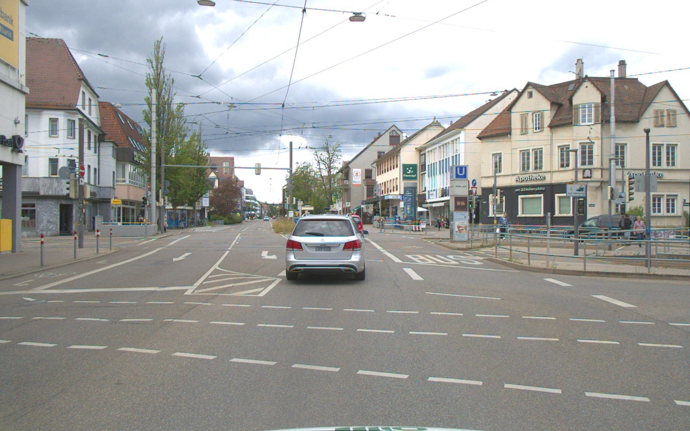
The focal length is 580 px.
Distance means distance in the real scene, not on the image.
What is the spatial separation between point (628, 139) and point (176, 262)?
131 feet

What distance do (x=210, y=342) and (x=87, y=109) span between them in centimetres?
5014

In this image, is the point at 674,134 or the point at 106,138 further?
the point at 106,138

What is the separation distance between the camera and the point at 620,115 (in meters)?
46.8

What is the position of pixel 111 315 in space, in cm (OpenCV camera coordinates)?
(-363, 150, 882)

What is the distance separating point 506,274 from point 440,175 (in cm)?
5511

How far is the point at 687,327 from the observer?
8.22 m

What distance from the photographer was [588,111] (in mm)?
51404

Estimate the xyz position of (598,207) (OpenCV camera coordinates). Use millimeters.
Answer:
(19919, -380, 46609)

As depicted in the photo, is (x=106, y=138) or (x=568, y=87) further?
(x=106, y=138)

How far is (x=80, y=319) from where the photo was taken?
8.53 m

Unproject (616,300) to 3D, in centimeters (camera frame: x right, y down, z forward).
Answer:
(488, 155, 1066)

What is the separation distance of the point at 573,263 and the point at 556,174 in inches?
1268

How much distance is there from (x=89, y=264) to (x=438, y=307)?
13770 mm

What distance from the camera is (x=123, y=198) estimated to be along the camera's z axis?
64.9 metres

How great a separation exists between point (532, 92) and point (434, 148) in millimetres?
21146

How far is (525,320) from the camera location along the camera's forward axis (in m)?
8.52

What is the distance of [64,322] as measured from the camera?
8.21 meters

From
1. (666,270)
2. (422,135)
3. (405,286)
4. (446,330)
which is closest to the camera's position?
(446,330)

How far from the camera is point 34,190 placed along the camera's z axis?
44.6 metres

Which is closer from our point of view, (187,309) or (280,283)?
(187,309)

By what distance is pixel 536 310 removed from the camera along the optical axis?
948 cm

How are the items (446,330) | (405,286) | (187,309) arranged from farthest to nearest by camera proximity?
(405,286) → (187,309) → (446,330)
